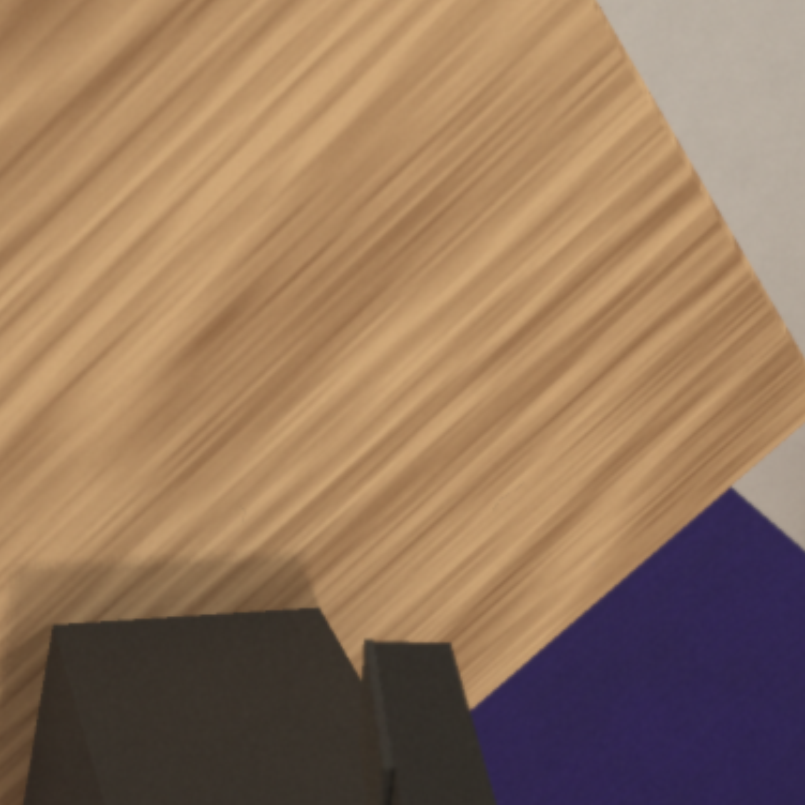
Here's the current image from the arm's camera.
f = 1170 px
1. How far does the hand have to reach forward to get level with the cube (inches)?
Approximately 3.8 in
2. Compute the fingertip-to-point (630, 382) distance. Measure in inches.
Approximately 7.4 in
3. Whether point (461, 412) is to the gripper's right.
Yes
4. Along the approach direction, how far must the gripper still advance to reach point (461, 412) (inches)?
Approximately 5.9 in
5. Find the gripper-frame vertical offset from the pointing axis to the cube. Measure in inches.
3.0 in down
